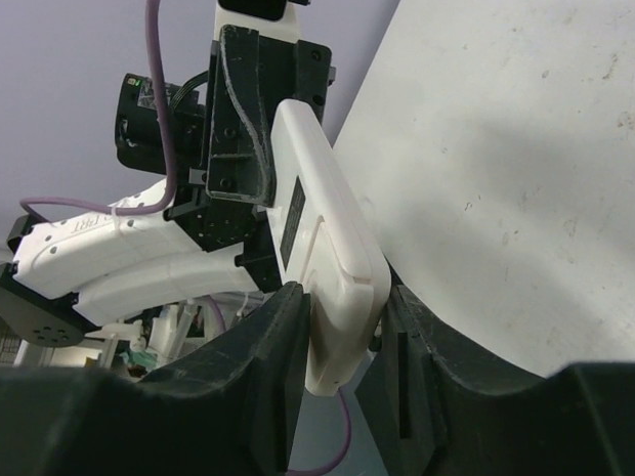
Question: Distance from camera to pixel (138,138): does it exceed 570 mm? Answer in JSON.
Answer: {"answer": false}

Question: Distance from camera to the remote at pixel (318,231): does it exceed 200 mm? Answer in JSON.
Answer: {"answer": false}

Question: Distance from camera to pixel (339,270): does it exceed 290 mm? Answer in JSON.
Answer: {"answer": false}

